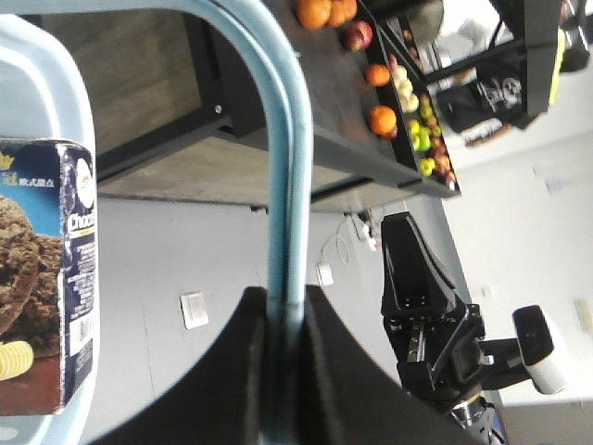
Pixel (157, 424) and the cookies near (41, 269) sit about 181 millimeters from each other.
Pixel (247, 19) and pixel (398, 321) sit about 299 millimeters from each other.
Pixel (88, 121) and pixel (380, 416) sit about 208 millimeters from each other.
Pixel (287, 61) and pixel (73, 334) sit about 195 millimeters from each other.
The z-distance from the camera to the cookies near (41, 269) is 217 millimeters.
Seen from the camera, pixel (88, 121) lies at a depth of 226 millimeters.
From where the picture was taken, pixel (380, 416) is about 64 millimeters away.
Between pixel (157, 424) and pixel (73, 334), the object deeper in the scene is pixel (73, 334).
